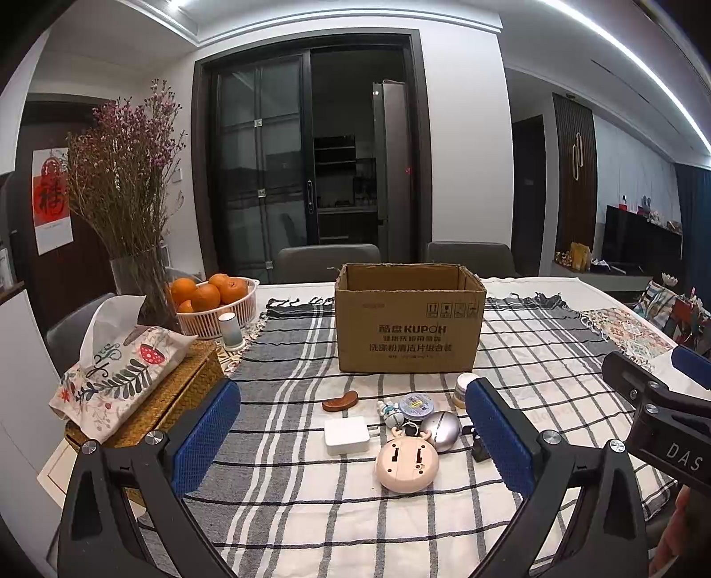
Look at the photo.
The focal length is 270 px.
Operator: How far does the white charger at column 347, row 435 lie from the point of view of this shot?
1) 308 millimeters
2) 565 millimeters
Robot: 1
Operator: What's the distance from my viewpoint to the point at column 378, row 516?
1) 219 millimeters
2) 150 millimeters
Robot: 1
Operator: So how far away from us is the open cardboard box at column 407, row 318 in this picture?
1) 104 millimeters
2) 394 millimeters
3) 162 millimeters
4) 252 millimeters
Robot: 2
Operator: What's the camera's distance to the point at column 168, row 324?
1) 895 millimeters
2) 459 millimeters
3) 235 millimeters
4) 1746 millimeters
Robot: 2
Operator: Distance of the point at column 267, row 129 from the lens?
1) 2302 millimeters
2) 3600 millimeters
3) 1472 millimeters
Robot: 3
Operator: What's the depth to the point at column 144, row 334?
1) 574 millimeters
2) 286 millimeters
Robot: 2
